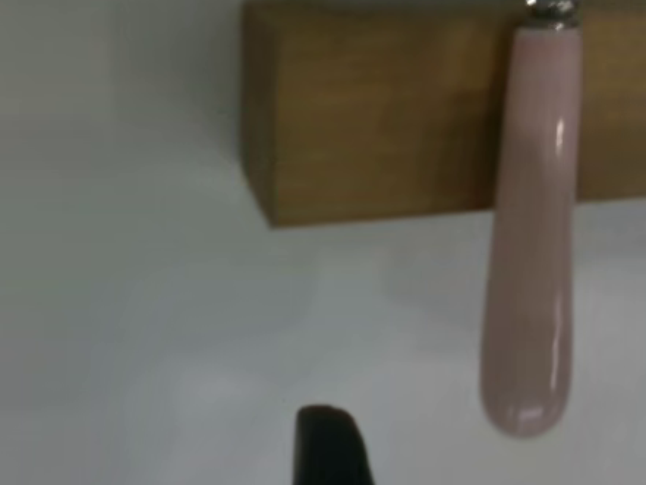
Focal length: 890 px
### What's the z-distance of the pink handle from the camera? (Unit: centimetres) A rough figure will do. Digits only.
13

### Measure the pink handle for me, longest side. (Unit: centimetres) A rough figure will do. Digits only.
6

